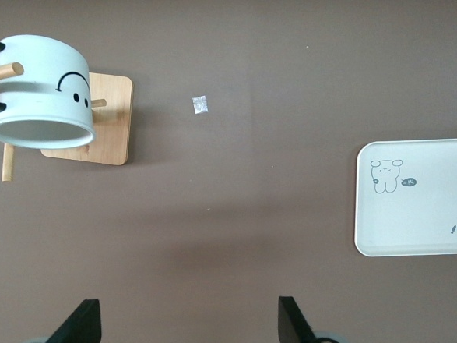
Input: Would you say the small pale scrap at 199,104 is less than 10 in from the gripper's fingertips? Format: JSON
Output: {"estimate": false}
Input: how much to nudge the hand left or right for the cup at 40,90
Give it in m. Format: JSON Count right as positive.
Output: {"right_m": -0.144}
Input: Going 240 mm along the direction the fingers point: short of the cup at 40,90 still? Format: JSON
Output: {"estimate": false}
